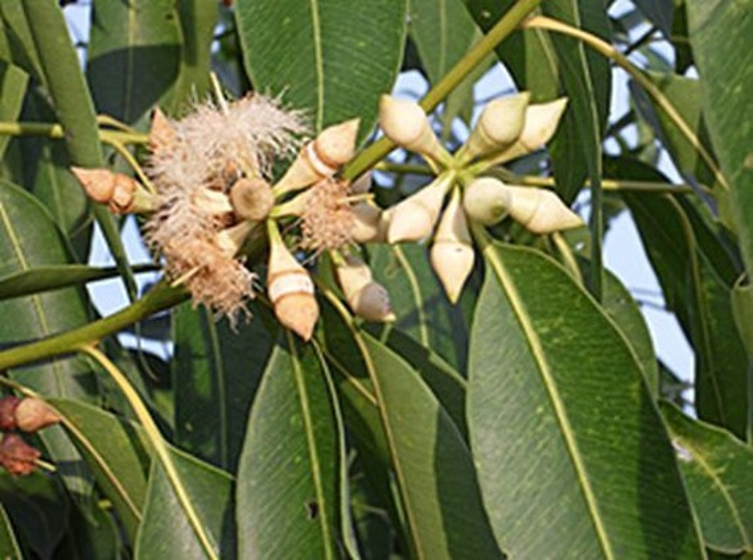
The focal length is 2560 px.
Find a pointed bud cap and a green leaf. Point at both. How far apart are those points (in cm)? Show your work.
Pointed bud cap: pixel (452, 250), depth ≈ 49.8 cm
Green leaf: pixel (698, 307), depth ≈ 67.5 cm
Difference across the image ≈ 7.1 cm
Depth difference = 67.5 - 49.8 = 17.7 cm
Distance = √(difference across the image² + depth difference²) = √(7.1² + 17.7²) = 19.1 cm
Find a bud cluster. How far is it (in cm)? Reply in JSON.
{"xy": [465, 182], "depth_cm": 50.4}
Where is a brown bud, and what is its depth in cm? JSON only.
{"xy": [35, 415], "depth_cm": 58.1}
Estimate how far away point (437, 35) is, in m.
0.669
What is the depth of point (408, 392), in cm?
54.8
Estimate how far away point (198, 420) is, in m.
0.639
